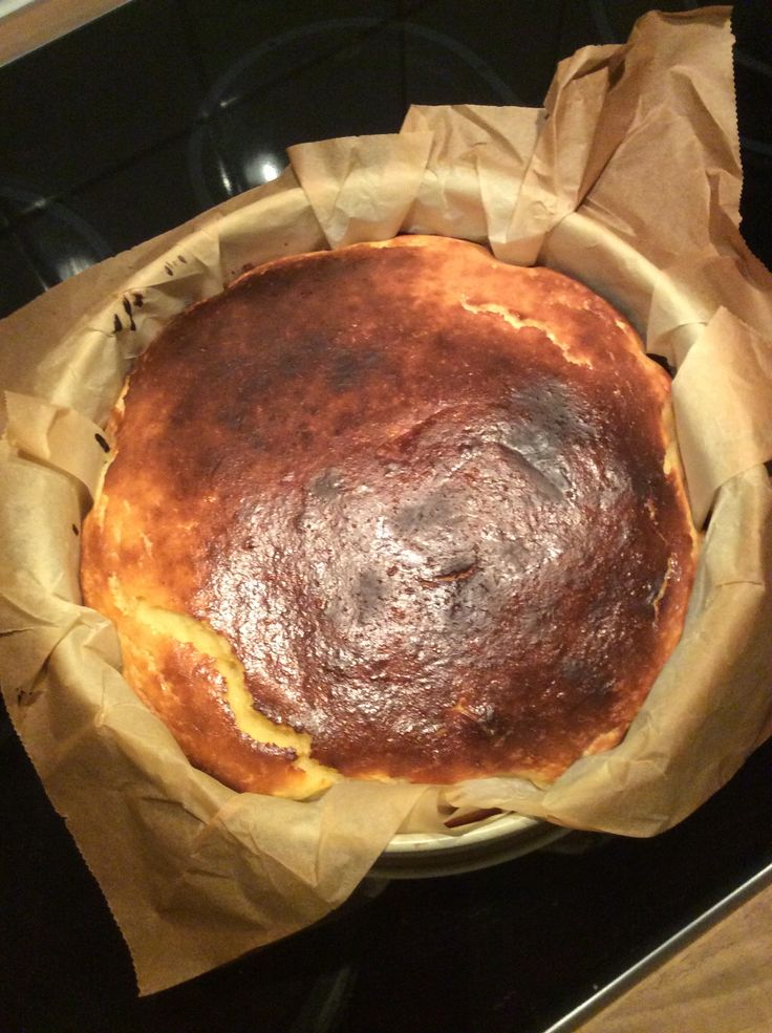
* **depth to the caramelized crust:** 58.7 cm
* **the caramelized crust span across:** 23.5 cm
